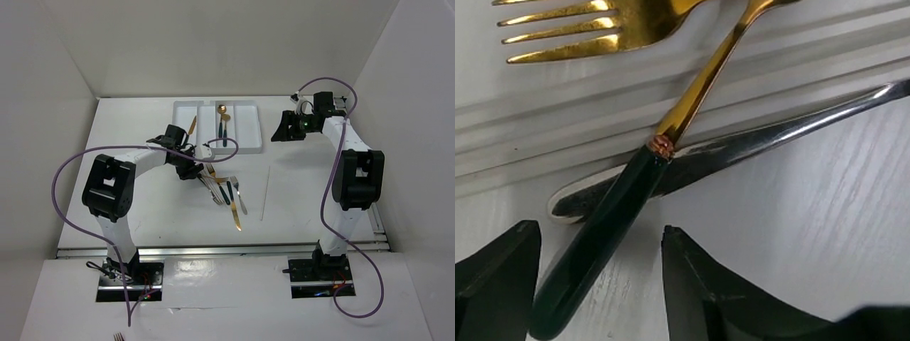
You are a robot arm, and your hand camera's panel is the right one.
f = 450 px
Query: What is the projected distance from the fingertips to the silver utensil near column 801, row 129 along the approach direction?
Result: 1 inch or so.
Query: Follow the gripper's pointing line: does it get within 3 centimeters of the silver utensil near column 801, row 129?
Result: no
